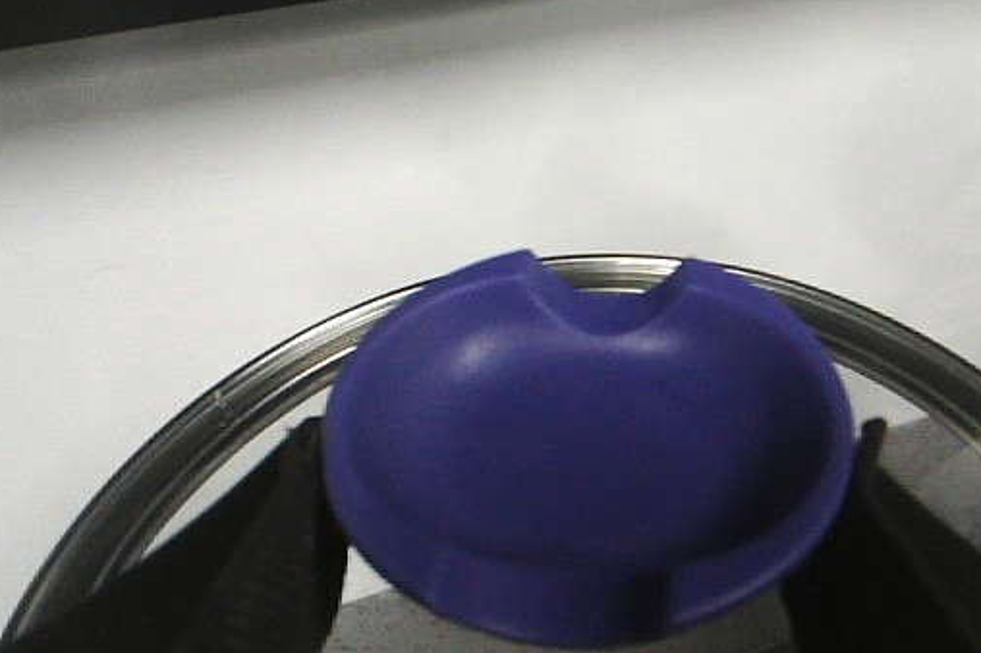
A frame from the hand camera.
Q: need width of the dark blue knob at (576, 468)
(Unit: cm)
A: about 5.3 cm
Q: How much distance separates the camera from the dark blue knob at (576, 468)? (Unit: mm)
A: about 102 mm
